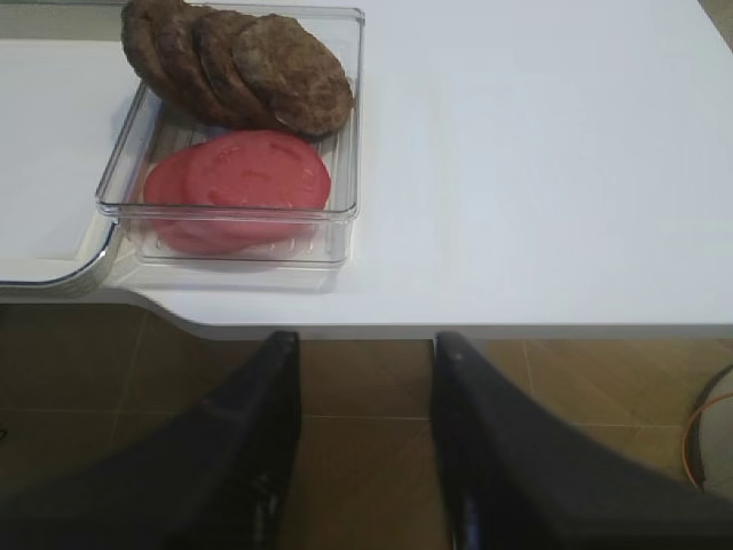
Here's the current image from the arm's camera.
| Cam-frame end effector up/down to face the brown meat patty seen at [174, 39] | Up. |
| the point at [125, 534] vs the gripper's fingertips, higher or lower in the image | Lower. |
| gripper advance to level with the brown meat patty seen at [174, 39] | 25 cm. |
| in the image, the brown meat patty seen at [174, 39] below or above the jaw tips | Above. |
